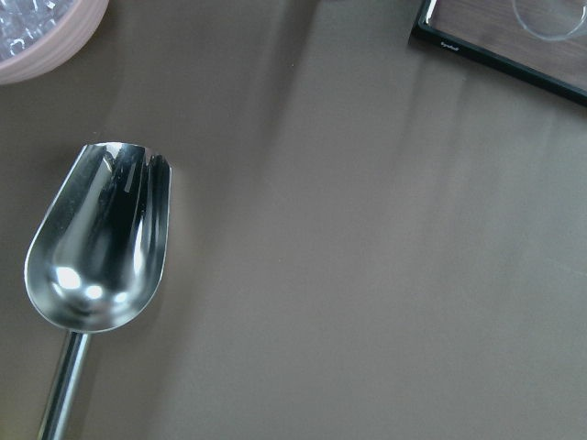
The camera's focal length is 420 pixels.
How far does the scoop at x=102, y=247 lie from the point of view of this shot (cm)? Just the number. 32.2
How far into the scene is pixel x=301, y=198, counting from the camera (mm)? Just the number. 355
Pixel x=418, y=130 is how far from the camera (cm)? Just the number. 36.0
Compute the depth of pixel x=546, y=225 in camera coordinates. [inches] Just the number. 14.5
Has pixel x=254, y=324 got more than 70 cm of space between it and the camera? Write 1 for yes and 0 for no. 0
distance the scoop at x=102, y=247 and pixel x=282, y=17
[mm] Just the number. 234
